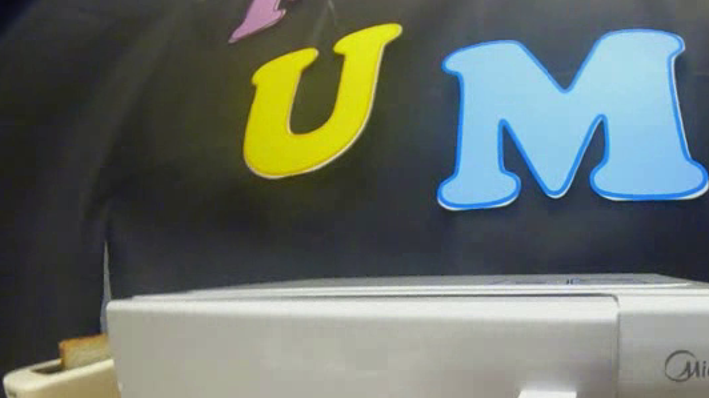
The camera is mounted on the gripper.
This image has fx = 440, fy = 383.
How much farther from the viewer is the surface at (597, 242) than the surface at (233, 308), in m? Approximately 0.253 metres
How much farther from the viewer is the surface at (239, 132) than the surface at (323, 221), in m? Approximately 0.147 metres
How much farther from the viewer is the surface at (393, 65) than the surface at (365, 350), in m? Approximately 0.516 metres
